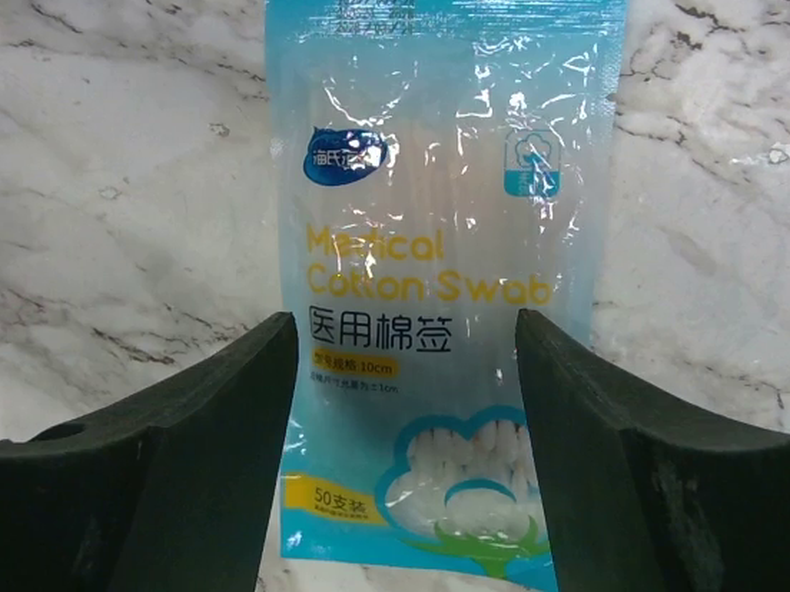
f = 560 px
How far to go forward till I'm level with the sachet @ <445, 235> in cm? ~2.2 centimetres
Compute the lateral displacement of the sachet @ <445, 235> from the center of the fingertips. (in cm) 1.1 centimetres to the right
